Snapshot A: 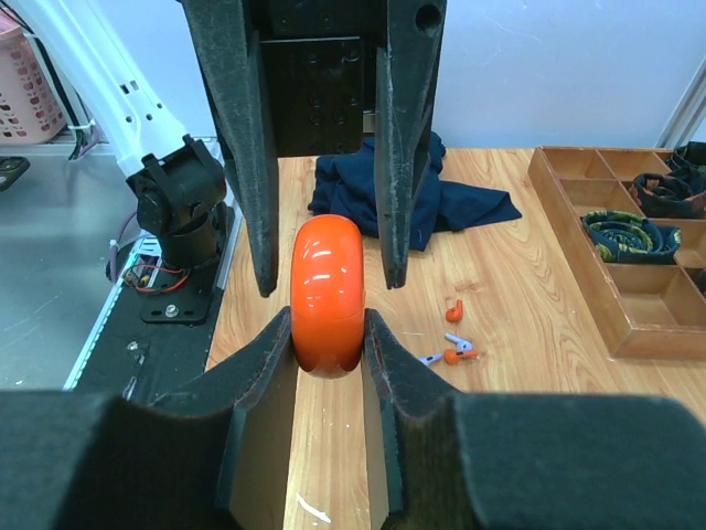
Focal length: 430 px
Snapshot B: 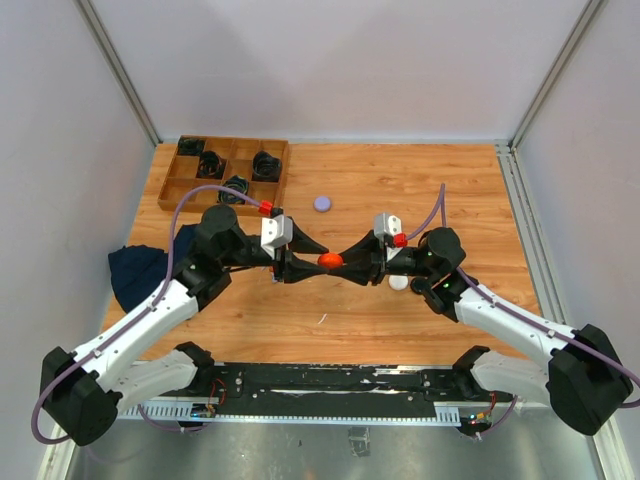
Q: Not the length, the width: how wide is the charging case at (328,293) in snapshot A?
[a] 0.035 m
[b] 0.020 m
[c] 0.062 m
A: b
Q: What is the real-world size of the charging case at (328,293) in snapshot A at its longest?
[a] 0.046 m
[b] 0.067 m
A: a
